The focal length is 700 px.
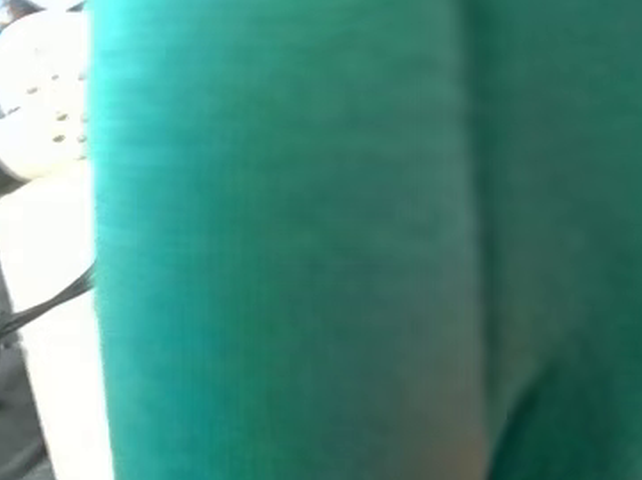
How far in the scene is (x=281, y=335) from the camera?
50 mm

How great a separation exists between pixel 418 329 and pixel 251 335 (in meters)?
0.012

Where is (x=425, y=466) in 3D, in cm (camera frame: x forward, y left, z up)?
(5.2, -0.8, -1.7)

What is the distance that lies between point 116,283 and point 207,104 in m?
0.015

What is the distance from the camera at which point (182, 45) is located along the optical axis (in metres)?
0.051

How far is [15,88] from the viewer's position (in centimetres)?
29.2

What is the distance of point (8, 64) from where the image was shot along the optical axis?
29.2 cm

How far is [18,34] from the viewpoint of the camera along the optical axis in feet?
0.968

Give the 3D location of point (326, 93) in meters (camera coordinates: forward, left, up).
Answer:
(0.051, 0.000, 0.011)

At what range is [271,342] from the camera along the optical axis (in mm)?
50

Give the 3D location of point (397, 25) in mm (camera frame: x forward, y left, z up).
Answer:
(52, -5, 16)

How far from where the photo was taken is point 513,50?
2.19 inches

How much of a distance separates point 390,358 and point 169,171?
21mm

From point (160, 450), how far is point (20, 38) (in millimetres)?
287

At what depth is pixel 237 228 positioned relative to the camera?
0.050m

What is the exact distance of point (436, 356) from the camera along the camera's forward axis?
0.173 ft
